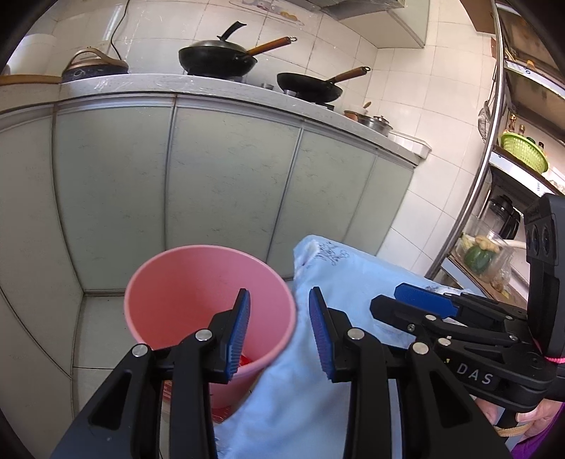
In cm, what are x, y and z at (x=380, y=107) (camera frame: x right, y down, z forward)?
(65.7, -87.1, 113.1)

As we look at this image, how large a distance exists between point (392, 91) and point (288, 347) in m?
1.517

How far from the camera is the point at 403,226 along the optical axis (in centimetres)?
111.4

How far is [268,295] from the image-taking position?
32.9cm

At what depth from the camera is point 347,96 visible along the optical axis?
46.53 inches

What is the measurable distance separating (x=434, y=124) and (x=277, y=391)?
4.321 feet

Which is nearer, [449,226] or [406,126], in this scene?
[449,226]

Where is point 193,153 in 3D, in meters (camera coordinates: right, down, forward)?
(-0.242, -0.239, 0.537)

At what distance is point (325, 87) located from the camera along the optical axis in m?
0.721

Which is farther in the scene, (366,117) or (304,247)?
(366,117)

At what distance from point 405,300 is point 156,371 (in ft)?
0.598

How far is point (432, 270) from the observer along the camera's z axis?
24.02 inches

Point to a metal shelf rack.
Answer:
[494, 159]

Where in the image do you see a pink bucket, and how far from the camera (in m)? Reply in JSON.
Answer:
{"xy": [208, 304], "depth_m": 0.384}

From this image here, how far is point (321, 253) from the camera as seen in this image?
405 millimetres

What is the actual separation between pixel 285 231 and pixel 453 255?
636 mm

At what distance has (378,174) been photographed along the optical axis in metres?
0.900

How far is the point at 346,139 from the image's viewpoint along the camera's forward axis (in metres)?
0.720

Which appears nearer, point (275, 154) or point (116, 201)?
point (116, 201)
